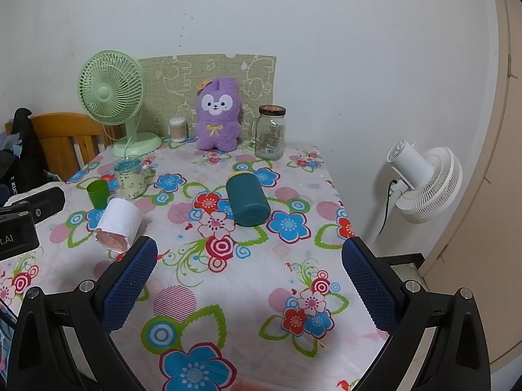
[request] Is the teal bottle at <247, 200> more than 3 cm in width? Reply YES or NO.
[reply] YES.
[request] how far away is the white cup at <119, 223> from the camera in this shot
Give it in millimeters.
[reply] 296 mm.
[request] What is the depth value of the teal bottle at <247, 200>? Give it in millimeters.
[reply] 377 mm.
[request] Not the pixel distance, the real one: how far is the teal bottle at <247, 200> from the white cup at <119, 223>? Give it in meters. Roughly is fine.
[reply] 0.22 m.
